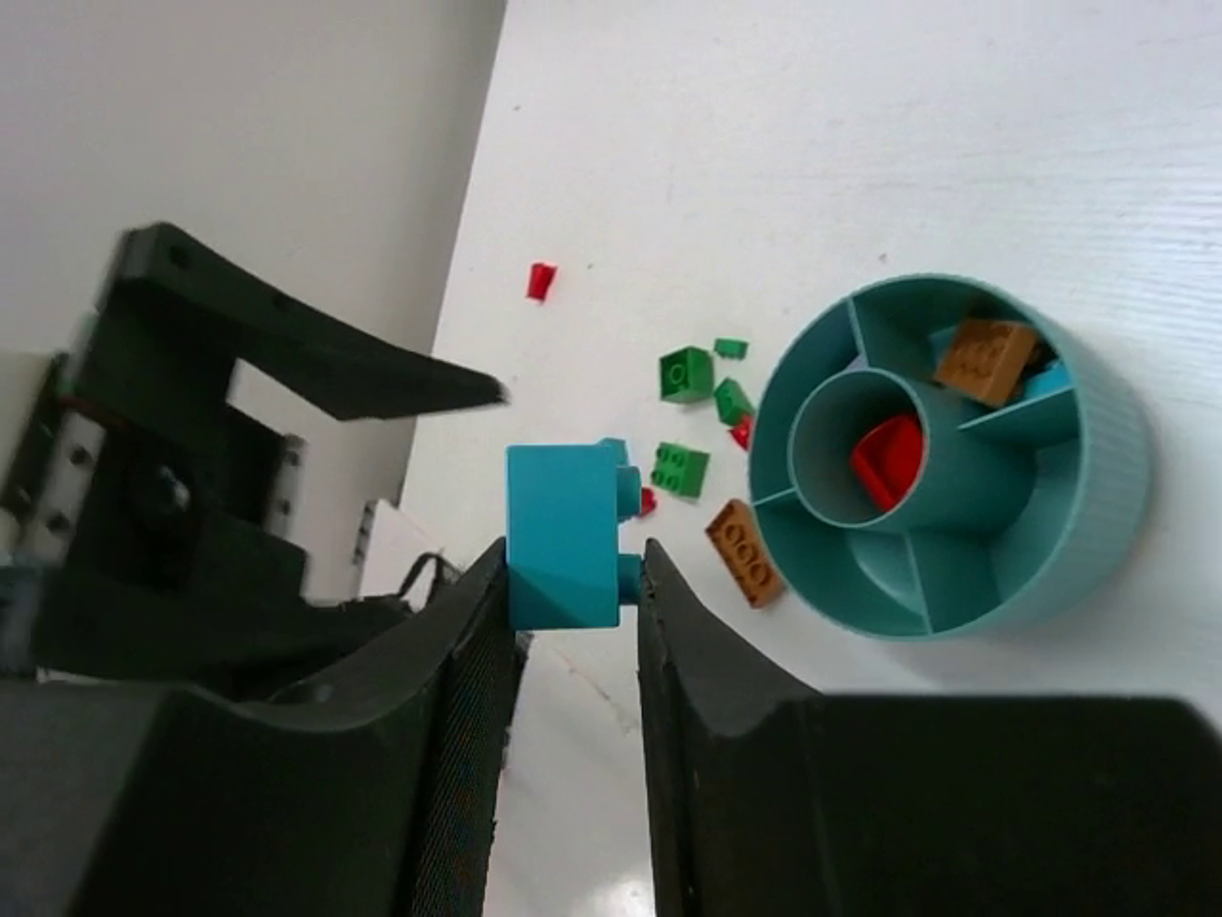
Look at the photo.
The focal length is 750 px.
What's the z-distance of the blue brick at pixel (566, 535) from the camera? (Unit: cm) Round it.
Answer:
13cm
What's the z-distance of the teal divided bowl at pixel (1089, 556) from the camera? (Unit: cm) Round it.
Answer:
27cm
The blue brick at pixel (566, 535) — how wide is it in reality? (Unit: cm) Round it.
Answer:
2cm
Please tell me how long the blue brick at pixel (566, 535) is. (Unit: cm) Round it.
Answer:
3cm
